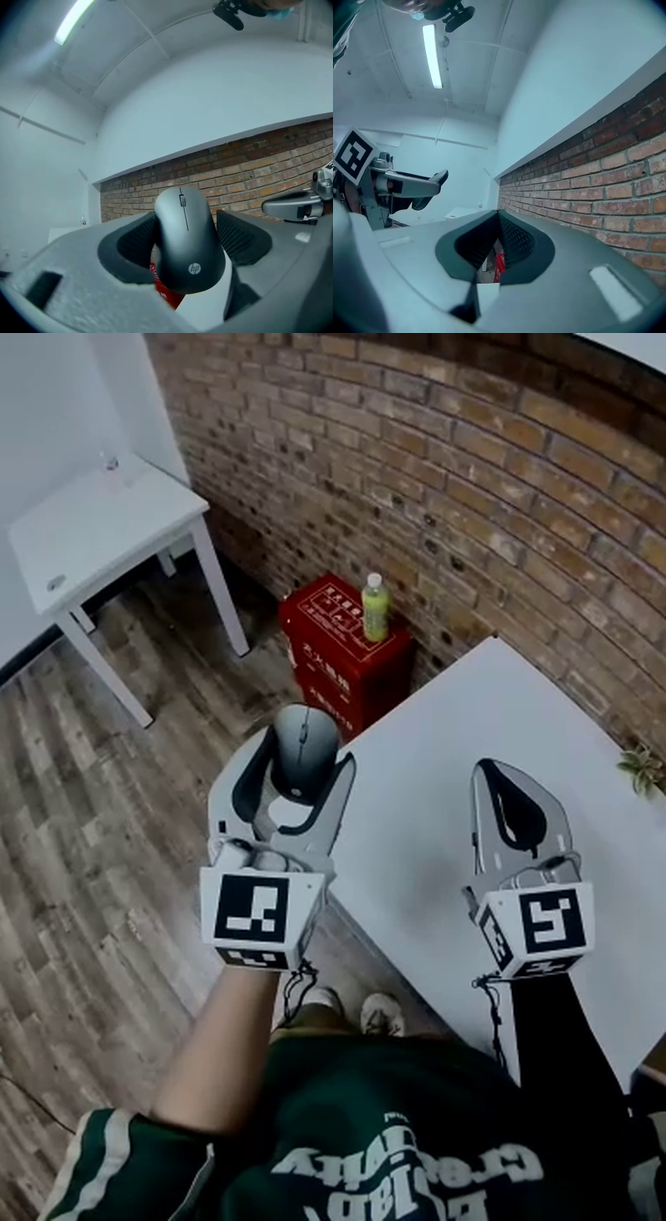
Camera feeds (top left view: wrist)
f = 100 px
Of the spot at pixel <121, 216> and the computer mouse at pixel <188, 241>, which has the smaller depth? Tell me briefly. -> The computer mouse at pixel <188, 241>, it seems.
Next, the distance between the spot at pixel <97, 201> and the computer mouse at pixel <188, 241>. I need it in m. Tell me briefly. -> Straight line: 1.849 m.
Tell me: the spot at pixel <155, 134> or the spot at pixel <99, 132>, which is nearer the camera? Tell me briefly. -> That's the spot at pixel <155, 134>.
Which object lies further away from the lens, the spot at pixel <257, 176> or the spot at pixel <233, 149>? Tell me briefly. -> Probably the spot at pixel <233, 149>.
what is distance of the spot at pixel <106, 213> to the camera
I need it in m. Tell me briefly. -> It's about 1.276 m away.
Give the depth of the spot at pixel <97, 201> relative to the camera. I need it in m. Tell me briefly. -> Estimated at 1.428 m.
